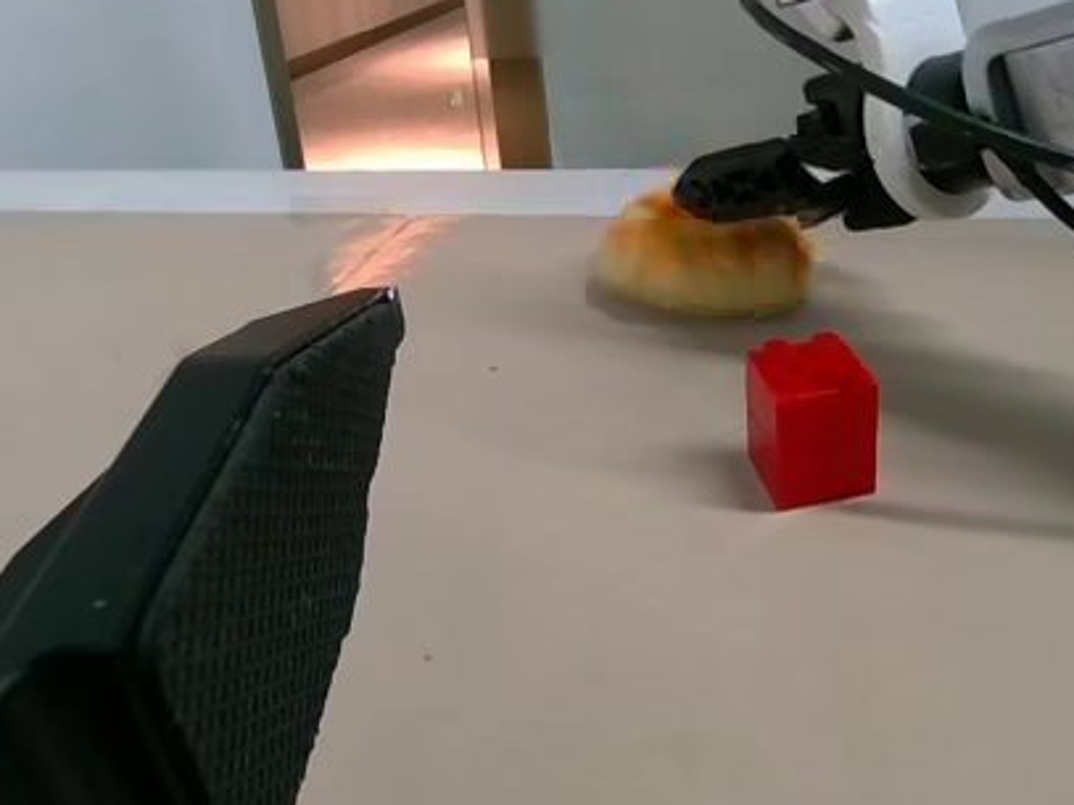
Determine whether the red cube is narrower than 5 cm. Reply YES or NO.
Answer: YES
What distance is the red cube from the camera at? (Unit: cm)
Answer: 28.9 cm
